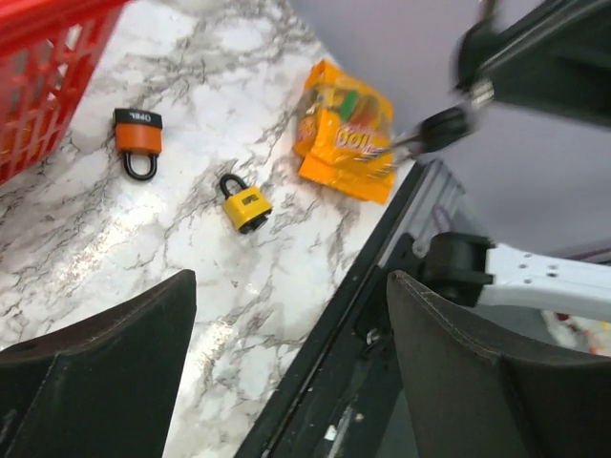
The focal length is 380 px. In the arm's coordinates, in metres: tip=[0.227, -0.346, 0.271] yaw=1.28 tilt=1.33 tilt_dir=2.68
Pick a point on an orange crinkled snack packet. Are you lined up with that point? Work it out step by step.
Orange crinkled snack packet: at (346, 133)
Spot straight below the gripper: (148, 343)
Gap right in the picture ≈ 0.194 m
Gap up in the picture ≈ 0.277 m
Picture right, in the arm's axes = (cos(yaw), sin(yaw)) = (cos(1.28), sin(1.28)) = (0.287, 0.958)
Picture up, in the arm's axes = (-sin(yaw), cos(yaw)) = (-0.958, 0.287)
Move = gap right · picture right + gap up · picture up = 0.194 · (0.287, 0.958) + 0.277 · (-0.958, 0.287) = (-0.210, 0.265) m
Goal = tip + move = (0.227, -0.346) + (-0.210, 0.265) = (0.017, -0.081) m
Length of the move = √((-0.210)² + 0.265²) = 0.338 m
Lined up (within 0.02 m)? 0.338 ≥ 0.02, so no
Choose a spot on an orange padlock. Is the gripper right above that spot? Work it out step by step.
Orange padlock: at (137, 137)
Spot straight below the gripper: (148, 343)
Gap right in the picture ≈ -0.047 m
Gap up in the picture ≈ 0.194 m
Picture right, in the arm's axes = (cos(yaw), sin(yaw)) = (cos(1.28), sin(1.28)) = (0.287, 0.958)
Picture up, in the arm's axes = (-sin(yaw), cos(yaw)) = (-0.958, 0.287)
Move = gap right · picture right + gap up · picture up = -0.047 · (0.287, 0.958) + 0.194 · (-0.958, 0.287) = (-0.199, 0.011) m
Goal = tip + move = (0.227, -0.346) + (-0.199, 0.011) = (0.028, -0.335) m
Length of the move = √((-0.199)² + 0.011²) = 0.199 m
Lined up (within 0.02 m)? 0.199 ≥ 0.02, so no
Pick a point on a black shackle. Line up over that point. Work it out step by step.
Black shackle: at (227, 179)
Spot straight below the gripper: (148, 343)
Gap right in the picture ≈ 0.054 m
Gap up in the picture ≈ 0.184 m
Picture right, in the arm's axes = (cos(yaw), sin(yaw)) = (cos(1.28), sin(1.28)) = (0.287, 0.958)
Picture up, in the arm's axes = (-sin(yaw), cos(yaw)) = (-0.958, 0.287)
Move = gap right · picture right + gap up · picture up = 0.054 · (0.287, 0.958) + 0.184 · (-0.958, 0.287) = (-0.161, 0.105) m
Goal = tip + move = (0.227, -0.346) + (-0.161, 0.105) = (0.066, -0.241) m
Length of the move = √((-0.161)² + 0.105²) = 0.192 m
Lined up to begin with (within 0.02 m)? 0.192 ≥ 0.02, so no
